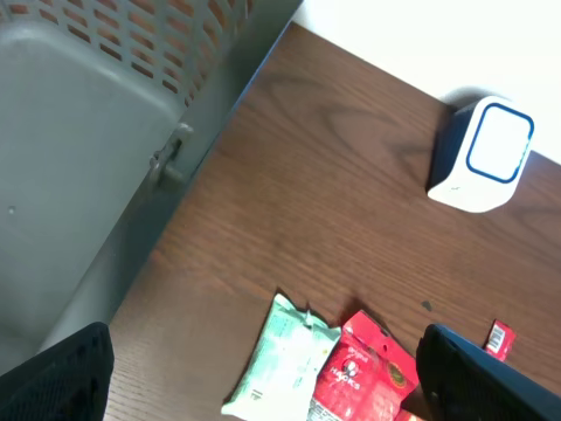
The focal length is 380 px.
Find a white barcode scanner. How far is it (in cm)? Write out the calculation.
Position in the image: (484, 142)
Endpoints: (462, 208), (499, 97)
Size in pixels = sqrt((499 - 462)^2 + (208 - 97)^2) = 117 px
Real size ≈ 13.9 cm
Depth = focal length * real size / size in pixels = 380 * 13.9 / 117 = 45.1 cm
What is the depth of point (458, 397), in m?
0.078
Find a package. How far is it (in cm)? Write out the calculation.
Position in the image: (271, 398)
Endpoints: (252, 354), (315, 384)
Size in pixels = sqrt((315 - 252)^2 + (384 - 354)^2) = 70 px
Real size ≈ 7.1 cm
Depth = focal length * real size / size in pixels = 380 * 7.1 / 70 = 38.5 cm
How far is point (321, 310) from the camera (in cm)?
43.8
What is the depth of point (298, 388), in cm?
38.5
